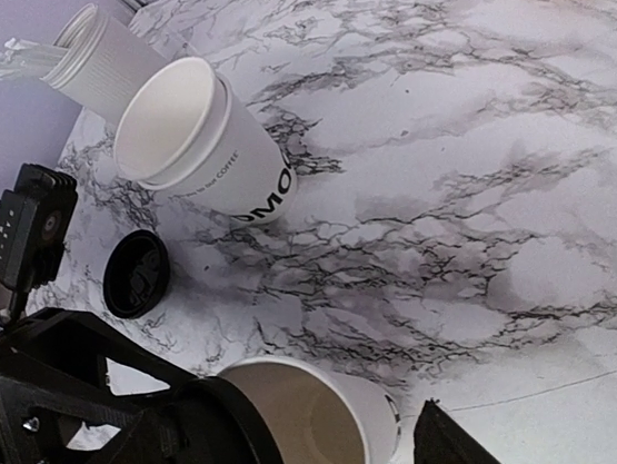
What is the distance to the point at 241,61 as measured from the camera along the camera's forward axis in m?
0.40

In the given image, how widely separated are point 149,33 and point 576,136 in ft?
2.05

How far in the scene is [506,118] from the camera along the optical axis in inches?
9.68

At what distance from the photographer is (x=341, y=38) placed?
1.124 feet

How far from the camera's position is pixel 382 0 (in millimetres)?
335

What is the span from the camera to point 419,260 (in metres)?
0.25

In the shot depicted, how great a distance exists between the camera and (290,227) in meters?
0.30

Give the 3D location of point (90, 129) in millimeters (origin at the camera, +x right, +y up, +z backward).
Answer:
(-351, 168, -538)

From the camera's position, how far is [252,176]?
25.3 cm

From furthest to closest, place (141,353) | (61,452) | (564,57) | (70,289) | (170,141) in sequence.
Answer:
(70,289) > (564,57) > (170,141) > (141,353) > (61,452)

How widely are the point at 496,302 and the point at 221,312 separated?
0.21m

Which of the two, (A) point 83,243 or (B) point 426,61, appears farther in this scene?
(A) point 83,243

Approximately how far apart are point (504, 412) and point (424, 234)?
12.6 cm

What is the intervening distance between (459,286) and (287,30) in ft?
1.05

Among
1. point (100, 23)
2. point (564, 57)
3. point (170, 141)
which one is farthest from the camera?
point (100, 23)

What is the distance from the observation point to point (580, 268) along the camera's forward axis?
0.20m

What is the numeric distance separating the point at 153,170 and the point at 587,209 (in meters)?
0.27

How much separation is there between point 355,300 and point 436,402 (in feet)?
0.29

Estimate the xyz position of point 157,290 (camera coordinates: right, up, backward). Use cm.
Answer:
(-13.7, -5.4, -32.8)

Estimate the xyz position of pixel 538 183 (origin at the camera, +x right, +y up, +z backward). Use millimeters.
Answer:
(153, 33, -223)

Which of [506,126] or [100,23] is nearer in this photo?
[506,126]

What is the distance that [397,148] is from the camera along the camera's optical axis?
0.916ft
